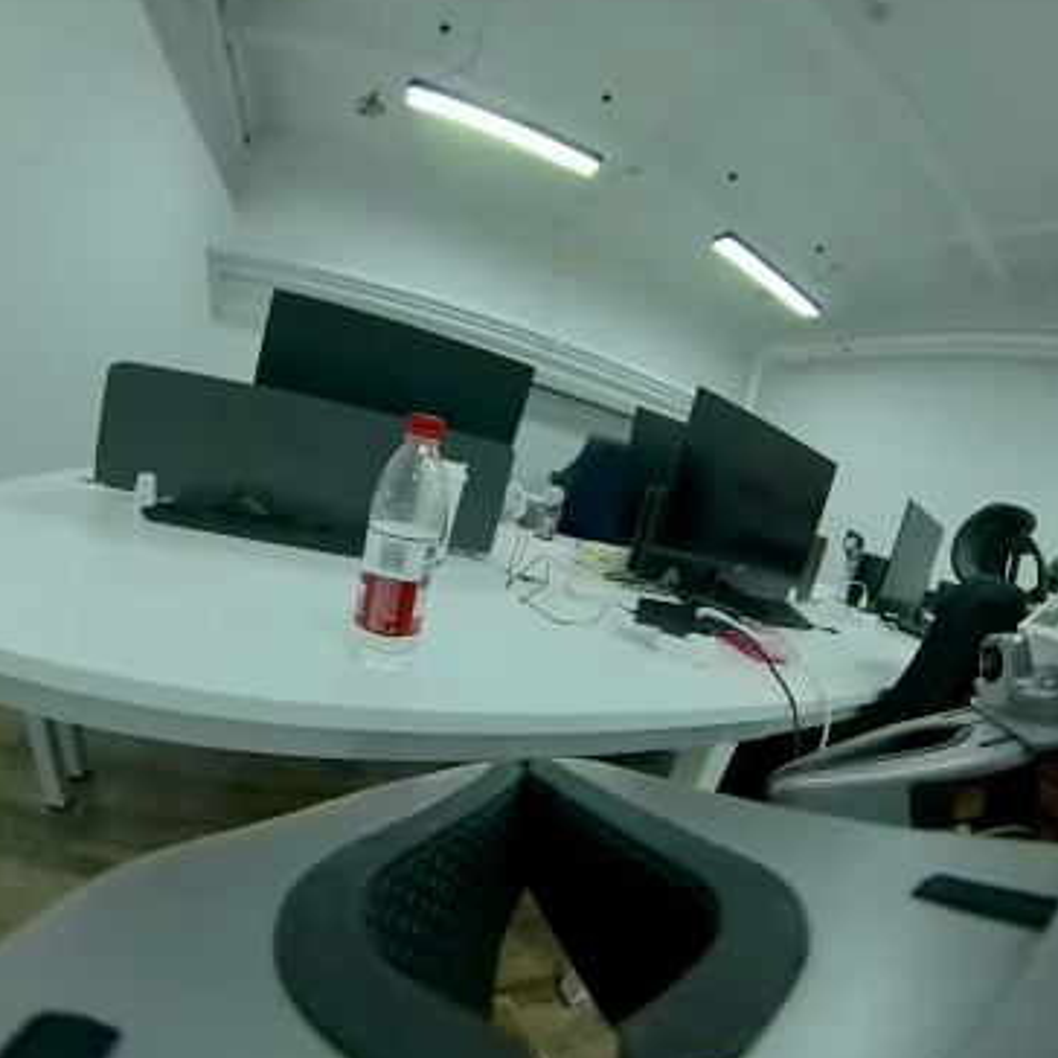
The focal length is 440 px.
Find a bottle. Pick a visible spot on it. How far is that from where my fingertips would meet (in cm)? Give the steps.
Where the fingertips would meet: pixel (541, 751), depth ≈ 11.0 cm
Bottle: pixel (411, 492), depth ≈ 35.8 cm
Forward = object depth − fingertip depth = 35.8 − 11.0 = 24.8 cm
Right of the fingertips ≈ -9.1 cm
Down from the fingertips ≈ -10.0 cm
Straight-line distance = √(forward² + right² + down²) = √(24.8² + (-9.1)² + (-10.0)²) = 28.2 cm
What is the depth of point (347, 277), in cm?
289.1
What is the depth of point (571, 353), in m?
3.72
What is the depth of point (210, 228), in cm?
231.4
